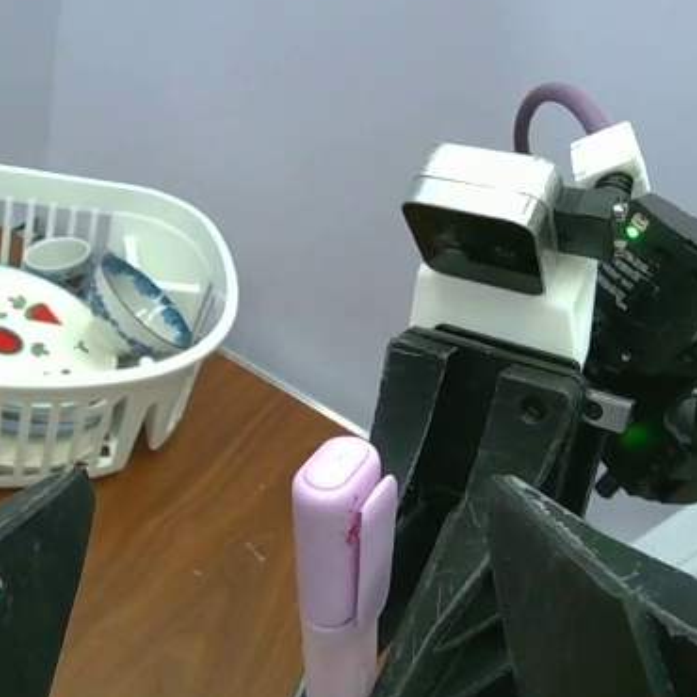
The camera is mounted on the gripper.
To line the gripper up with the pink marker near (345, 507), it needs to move 1.2 centimeters right.
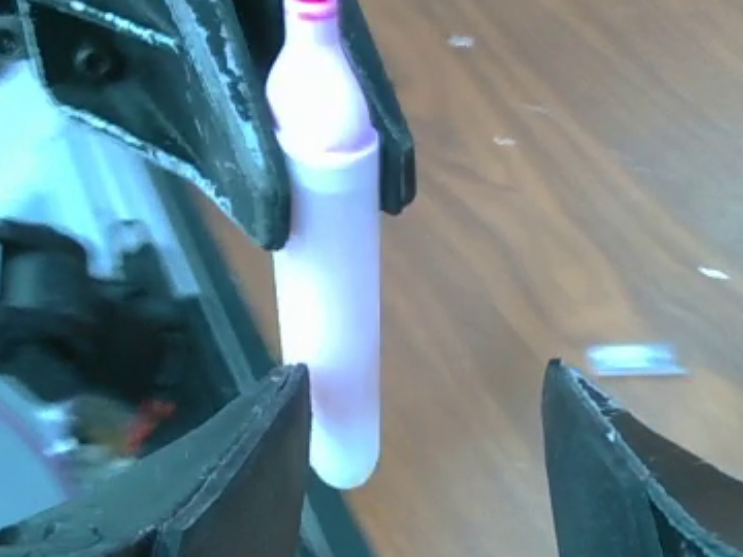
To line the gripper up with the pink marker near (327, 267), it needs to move 1.6 centimeters left.
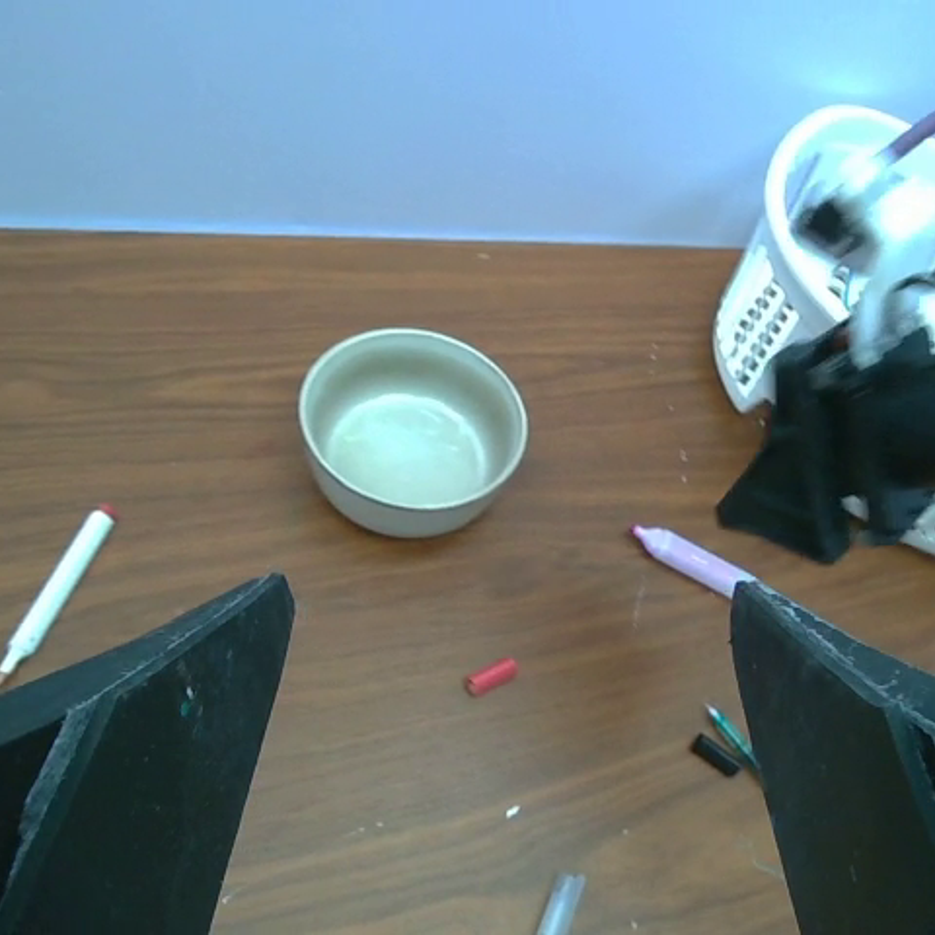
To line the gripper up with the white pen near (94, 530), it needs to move 25.8 centimeters left.
